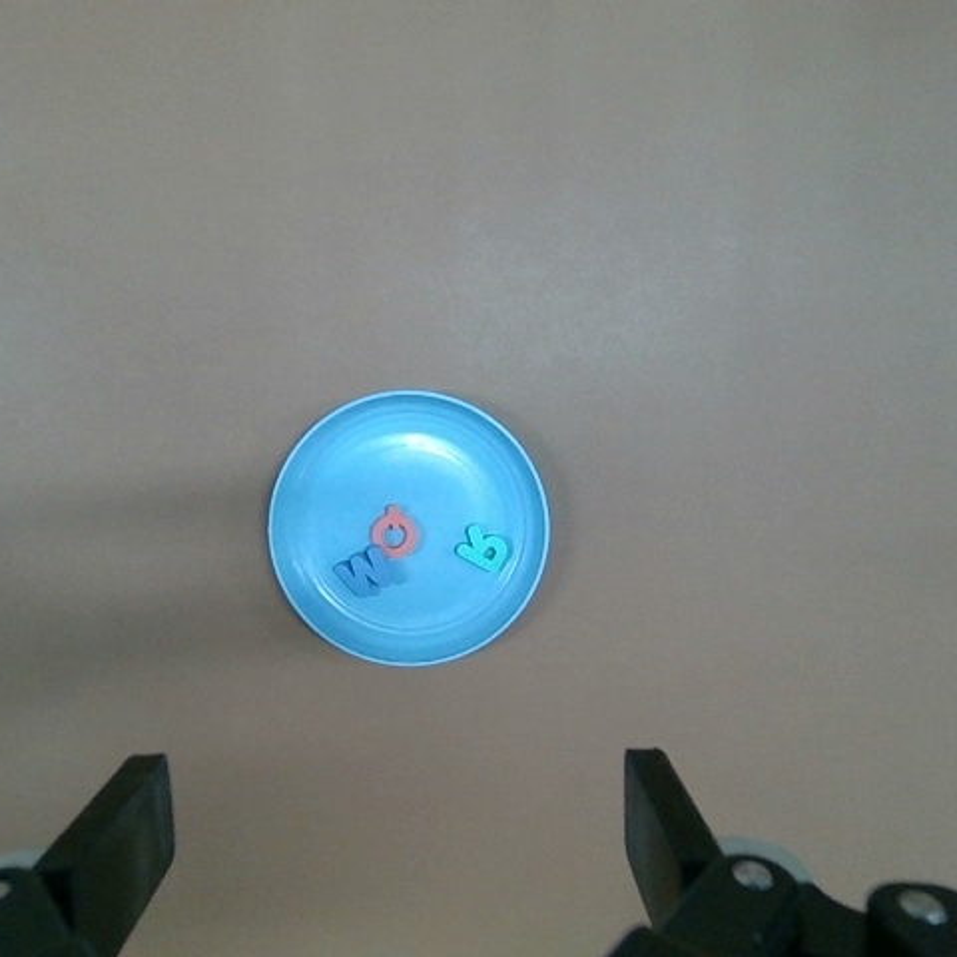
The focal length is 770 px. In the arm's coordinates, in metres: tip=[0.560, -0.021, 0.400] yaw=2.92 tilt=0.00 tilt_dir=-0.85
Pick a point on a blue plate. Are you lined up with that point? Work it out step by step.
Blue plate: at (409, 507)
Where the gripper would land: (432, 502)
Error right in the picture ≈ -0.017 m
Error up in the picture ≈ -0.004 m
Picture right, in the arm's axes = (cos(yaw), sin(yaw)) = (cos(2.92), sin(2.92)) = (-0.976, 0.220)
Picture up, in the arm's axes = (-sin(yaw), cos(yaw)) = (-0.220, -0.976)
Move = error right × picture right + error up × picture up = -0.017 × (-0.976, 0.220) + (-0.004) × (-0.220, -0.976) = (0.017, 0.000) m
New position = tip + move = (0.560, -0.021) + (0.017, 0.000) = (0.577, -0.021) m
Distance to move = √(0.017² + 0.000²) = 0.017 m
Lined up (within 0.02 m)? 0.017 < 0.02, so yes
